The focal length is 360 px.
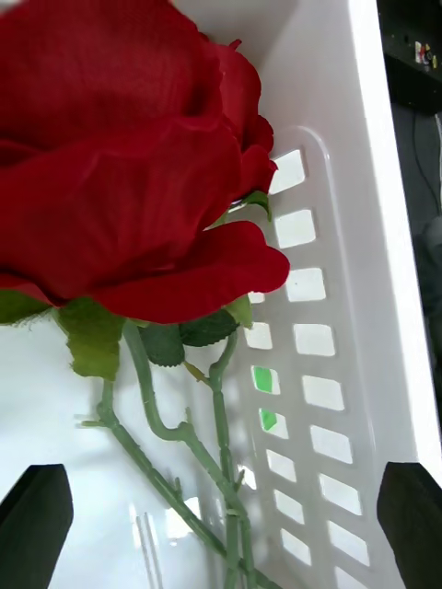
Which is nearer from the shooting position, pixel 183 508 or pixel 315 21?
pixel 315 21

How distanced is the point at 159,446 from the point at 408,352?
0.13m

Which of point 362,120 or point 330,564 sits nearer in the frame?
point 362,120

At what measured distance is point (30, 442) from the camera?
0.526 feet

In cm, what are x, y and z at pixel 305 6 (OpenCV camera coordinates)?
(3.3, -10.7, 13.2)

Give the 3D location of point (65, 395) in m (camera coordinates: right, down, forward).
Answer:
(-0.070, 0.046, 0.168)

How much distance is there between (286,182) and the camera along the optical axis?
0.16m

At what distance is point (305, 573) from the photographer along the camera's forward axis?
0.20m

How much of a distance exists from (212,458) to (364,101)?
0.18 meters

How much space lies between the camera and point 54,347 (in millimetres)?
166

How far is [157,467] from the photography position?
18.8 centimetres

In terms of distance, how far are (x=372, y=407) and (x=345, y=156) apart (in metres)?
0.10

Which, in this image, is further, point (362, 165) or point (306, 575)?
point (306, 575)

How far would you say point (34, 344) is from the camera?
6.38 inches

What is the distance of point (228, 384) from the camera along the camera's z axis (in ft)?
0.69

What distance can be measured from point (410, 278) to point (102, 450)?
157 millimetres

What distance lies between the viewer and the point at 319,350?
0.16 meters

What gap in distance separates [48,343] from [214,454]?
10.9 cm

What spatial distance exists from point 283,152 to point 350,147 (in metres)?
0.03

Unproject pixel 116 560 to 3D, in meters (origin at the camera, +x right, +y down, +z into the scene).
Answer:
(-0.049, 0.131, 0.177)

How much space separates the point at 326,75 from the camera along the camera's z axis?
13.3 centimetres
